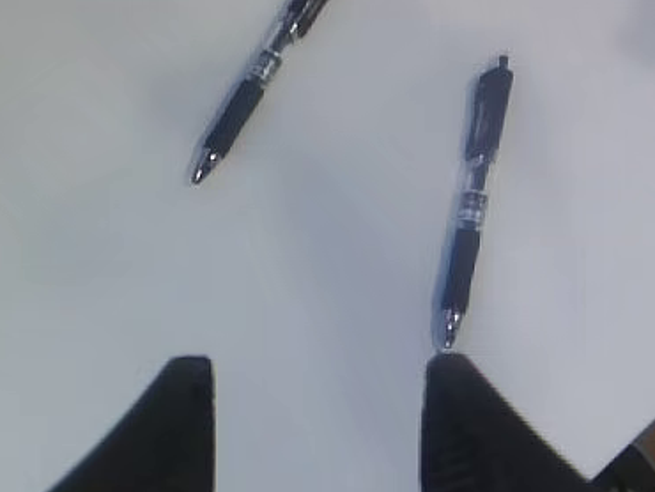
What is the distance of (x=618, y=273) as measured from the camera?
1.355 feet

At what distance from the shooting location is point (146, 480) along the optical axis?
86mm

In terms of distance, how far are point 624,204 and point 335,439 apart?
0.179m

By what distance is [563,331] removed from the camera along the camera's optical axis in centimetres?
40.1

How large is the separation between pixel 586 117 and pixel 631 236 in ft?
0.202

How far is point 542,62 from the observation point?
1.421ft

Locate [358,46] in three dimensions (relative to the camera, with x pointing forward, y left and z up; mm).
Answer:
(417, -15, 97)

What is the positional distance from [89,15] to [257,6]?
79mm

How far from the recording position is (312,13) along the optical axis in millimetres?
410

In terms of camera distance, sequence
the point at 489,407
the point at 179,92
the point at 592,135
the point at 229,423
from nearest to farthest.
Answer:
1. the point at 489,407
2. the point at 229,423
3. the point at 179,92
4. the point at 592,135

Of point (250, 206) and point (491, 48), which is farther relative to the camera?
point (491, 48)

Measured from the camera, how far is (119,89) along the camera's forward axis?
0.390 m

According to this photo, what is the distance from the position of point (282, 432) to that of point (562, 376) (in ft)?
0.419

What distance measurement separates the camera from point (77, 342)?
1.182 ft

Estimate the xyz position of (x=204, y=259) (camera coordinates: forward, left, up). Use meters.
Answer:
(0.378, 0.054, -0.006)

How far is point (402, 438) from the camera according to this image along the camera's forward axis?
0.376 meters

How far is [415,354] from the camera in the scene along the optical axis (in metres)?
0.385

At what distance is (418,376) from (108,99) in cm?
18.5

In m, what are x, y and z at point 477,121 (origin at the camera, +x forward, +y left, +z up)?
(0.410, -0.071, 0.059)

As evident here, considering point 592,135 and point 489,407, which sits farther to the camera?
point 592,135

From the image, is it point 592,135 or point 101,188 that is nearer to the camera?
point 101,188

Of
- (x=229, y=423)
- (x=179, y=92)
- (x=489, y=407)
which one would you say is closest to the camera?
(x=489, y=407)

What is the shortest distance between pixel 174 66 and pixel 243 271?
0.102 meters
